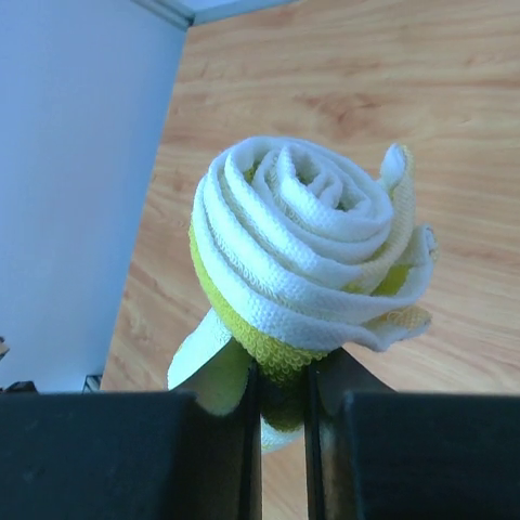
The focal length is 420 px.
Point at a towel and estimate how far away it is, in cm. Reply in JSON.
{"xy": [312, 257], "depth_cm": 8.9}
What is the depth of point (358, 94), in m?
0.455
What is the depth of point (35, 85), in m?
0.658
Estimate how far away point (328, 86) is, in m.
0.487
